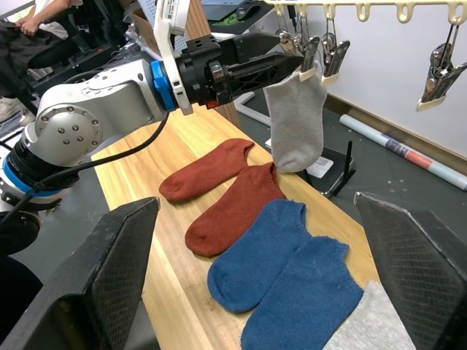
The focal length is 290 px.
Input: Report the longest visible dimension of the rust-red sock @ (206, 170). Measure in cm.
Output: 19.1 centimeters
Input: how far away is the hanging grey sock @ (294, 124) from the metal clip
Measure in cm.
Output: 11.5 centimeters
